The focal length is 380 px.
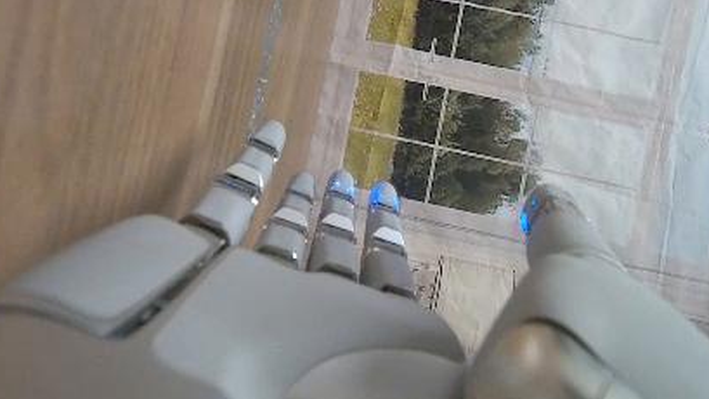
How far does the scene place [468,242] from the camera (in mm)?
536

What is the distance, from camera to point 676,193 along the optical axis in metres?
0.522

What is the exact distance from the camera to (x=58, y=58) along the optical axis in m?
0.112

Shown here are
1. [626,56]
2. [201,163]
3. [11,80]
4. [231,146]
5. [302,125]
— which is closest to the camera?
[11,80]

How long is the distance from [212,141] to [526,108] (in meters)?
0.451

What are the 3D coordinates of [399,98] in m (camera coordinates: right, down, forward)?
(0.065, -0.133, 0.536)

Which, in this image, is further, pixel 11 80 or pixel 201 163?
pixel 201 163

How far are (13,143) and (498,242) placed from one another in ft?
1.719

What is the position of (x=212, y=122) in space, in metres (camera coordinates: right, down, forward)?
(-0.079, -0.040, 0.219)

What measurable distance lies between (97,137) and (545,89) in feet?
1.779

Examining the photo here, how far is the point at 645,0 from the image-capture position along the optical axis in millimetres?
513

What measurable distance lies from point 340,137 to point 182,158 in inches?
14.06

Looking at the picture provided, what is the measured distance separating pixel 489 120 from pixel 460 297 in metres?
0.233

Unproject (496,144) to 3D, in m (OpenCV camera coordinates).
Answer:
(0.201, -0.072, 0.531)

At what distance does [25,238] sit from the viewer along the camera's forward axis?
11.6 centimetres

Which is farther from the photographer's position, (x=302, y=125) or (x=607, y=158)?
(x=607, y=158)

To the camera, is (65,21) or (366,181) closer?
(65,21)

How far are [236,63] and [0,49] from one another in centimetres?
14.5

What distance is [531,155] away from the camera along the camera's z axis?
20.82 inches

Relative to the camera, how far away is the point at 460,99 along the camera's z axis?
1.743ft

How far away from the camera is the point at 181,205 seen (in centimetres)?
20.5

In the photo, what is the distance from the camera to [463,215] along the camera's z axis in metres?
0.535

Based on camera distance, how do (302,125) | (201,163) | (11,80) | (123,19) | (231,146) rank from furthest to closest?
(302,125) > (231,146) > (201,163) > (123,19) > (11,80)
